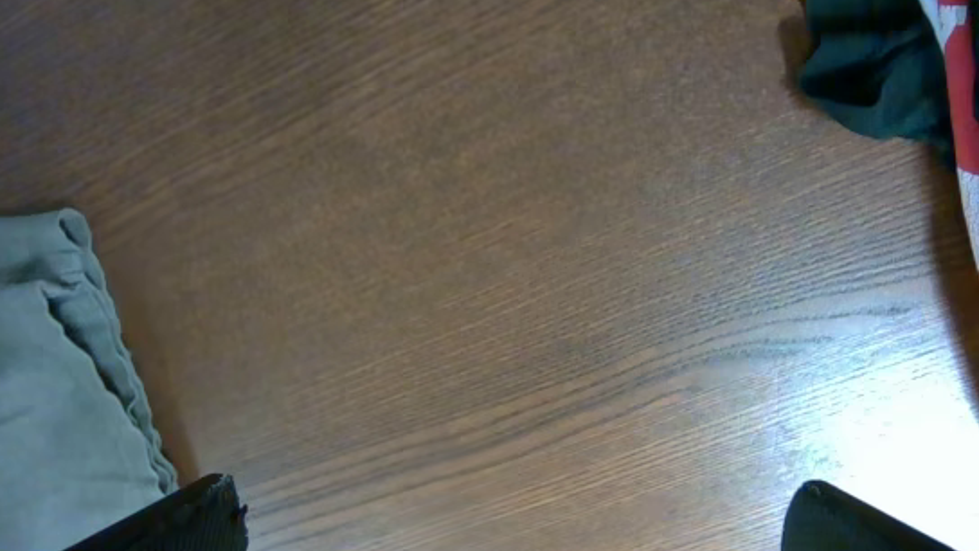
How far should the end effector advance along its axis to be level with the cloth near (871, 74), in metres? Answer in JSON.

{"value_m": 0.168}

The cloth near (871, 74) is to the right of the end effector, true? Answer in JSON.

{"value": true}

